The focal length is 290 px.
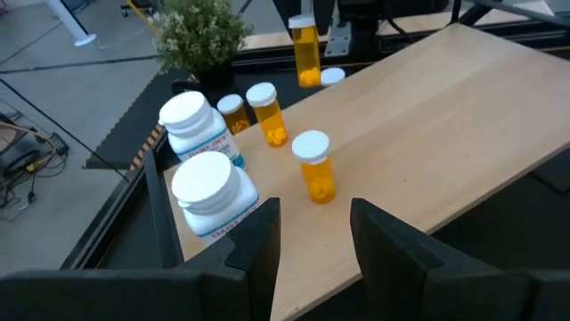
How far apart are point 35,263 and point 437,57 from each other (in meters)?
2.038

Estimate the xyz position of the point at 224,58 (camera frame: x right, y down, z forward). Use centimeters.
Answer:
(-11.6, -19.5, 53.5)

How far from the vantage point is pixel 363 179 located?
0.807 feet

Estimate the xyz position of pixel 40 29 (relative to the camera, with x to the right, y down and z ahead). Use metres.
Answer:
(-3.252, -1.754, 3.762)

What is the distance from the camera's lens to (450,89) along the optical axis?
0.292 metres

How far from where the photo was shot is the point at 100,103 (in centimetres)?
245.9

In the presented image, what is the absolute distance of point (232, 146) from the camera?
10.20 inches

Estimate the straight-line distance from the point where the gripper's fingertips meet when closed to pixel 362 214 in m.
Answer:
0.024

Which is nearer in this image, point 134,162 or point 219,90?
point 219,90

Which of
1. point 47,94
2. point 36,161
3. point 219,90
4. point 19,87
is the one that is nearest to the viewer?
point 219,90

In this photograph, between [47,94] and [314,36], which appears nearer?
[314,36]

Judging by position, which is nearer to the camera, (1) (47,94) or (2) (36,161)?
(2) (36,161)

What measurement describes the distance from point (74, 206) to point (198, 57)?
1724 millimetres

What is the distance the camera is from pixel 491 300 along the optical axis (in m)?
0.041

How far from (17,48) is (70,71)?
47.17 inches

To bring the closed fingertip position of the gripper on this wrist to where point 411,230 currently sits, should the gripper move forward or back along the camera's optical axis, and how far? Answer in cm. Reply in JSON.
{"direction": "back", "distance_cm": 3.3}

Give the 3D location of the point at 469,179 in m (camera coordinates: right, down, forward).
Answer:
(0.142, 0.013, 0.223)

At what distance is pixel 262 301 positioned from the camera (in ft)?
0.243

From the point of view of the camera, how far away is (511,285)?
0.124ft

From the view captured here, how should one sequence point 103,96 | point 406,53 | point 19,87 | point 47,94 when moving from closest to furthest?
1. point 406,53
2. point 103,96
3. point 47,94
4. point 19,87

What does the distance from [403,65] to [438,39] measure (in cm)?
6.7

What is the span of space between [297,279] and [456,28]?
1.173ft

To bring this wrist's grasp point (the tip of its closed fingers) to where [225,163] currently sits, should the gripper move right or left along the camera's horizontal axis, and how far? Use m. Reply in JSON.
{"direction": "left", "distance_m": 0.048}

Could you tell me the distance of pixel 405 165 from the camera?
245mm

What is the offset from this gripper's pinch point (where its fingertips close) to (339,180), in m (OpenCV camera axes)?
(0.035, -0.004, 0.142)

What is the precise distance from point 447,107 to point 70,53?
433.6 centimetres

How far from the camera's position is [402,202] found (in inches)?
8.80
